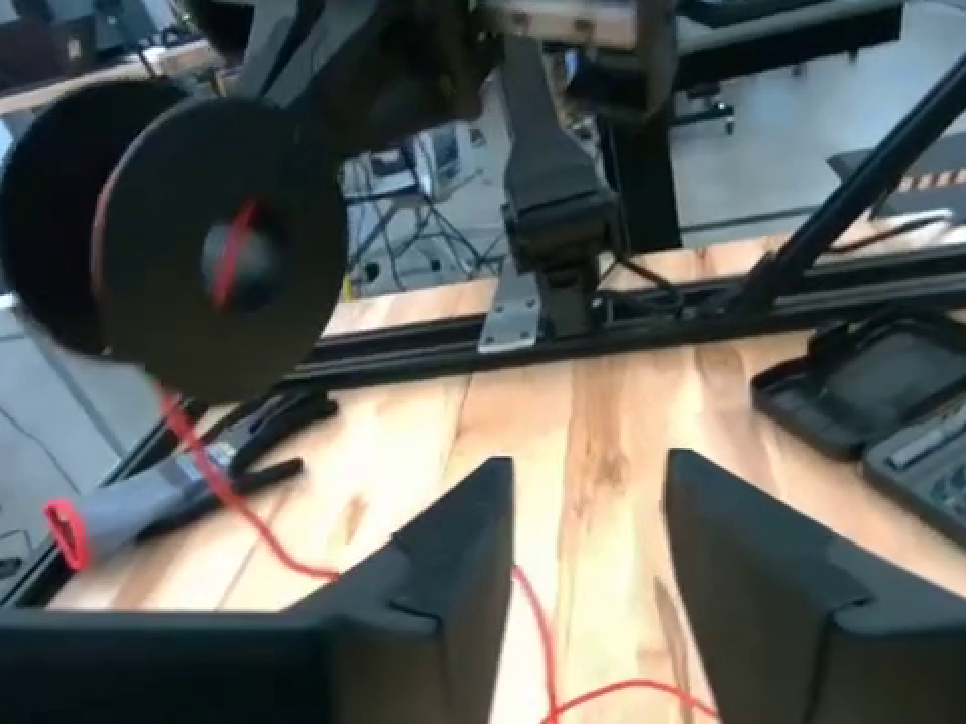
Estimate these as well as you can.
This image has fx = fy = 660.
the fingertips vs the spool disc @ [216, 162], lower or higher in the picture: lower
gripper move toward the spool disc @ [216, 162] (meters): left 0.090, up 0.049 and forward 0.072
